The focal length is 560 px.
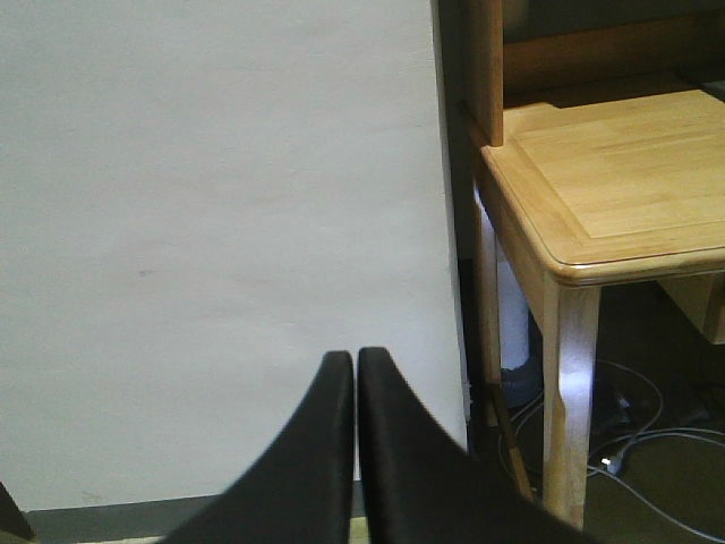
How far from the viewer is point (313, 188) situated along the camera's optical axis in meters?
0.777

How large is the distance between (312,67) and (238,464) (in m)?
0.738

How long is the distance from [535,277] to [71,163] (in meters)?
0.603

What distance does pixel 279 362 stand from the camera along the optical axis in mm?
933

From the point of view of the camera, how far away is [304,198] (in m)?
0.785

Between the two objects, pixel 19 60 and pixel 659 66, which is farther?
pixel 659 66

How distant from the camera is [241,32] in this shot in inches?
26.55

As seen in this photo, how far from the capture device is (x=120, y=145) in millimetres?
744

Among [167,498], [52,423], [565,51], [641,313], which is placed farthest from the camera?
[641,313]

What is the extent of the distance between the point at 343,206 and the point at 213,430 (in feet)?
1.643

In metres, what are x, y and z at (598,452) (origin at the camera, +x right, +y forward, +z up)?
(0.520, 1.198, -0.432)

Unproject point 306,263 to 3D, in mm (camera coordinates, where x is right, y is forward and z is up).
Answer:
(-66, 838, -25)

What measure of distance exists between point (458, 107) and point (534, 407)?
2.492 feet

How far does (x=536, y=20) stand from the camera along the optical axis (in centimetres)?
90.2

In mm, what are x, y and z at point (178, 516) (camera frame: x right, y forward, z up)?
(-338, 1117, -528)

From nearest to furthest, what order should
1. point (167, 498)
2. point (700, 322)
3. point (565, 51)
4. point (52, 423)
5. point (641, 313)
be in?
point (700, 322) < point (565, 51) < point (52, 423) < point (167, 498) < point (641, 313)

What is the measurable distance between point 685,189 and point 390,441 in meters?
0.599

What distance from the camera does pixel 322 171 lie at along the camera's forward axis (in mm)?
764

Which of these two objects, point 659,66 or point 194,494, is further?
point 194,494

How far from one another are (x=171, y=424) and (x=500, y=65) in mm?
795

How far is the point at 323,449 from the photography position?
0.080 metres

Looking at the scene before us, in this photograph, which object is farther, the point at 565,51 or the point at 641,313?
the point at 641,313

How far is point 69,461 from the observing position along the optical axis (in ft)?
3.437
